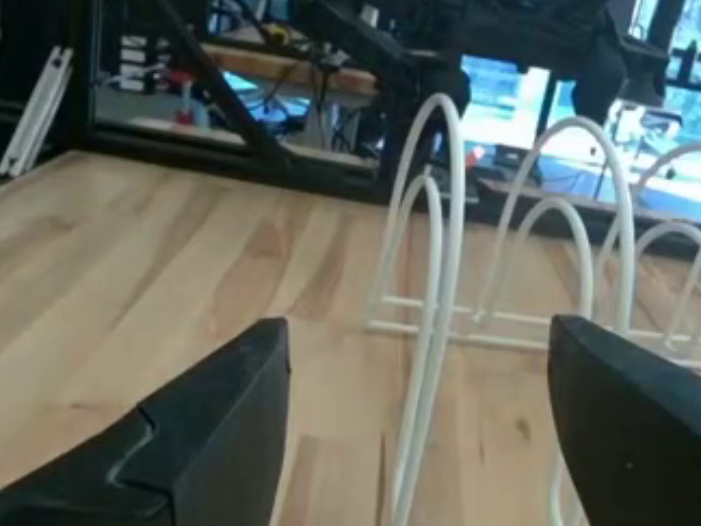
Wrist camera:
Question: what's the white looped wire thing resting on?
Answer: the wooden tabletop

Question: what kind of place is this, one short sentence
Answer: It looks like a lab or workshop with cluttered workbenches in the background.

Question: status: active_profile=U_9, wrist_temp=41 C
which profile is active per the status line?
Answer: U_9

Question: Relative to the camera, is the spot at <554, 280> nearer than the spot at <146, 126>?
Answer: yes

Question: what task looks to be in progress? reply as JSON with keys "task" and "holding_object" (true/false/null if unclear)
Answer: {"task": "unclear, gripper is open near a white wire rack", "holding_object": false}

